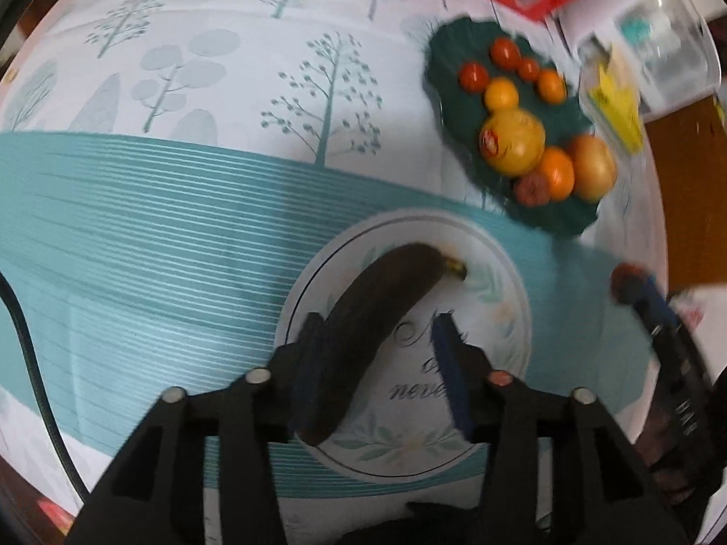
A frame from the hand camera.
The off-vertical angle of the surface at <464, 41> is 62°.
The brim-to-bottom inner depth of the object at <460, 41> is 0.02 meters.
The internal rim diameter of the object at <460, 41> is 0.21 meters.
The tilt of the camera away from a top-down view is 17°.
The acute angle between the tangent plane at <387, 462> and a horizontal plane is 0°.
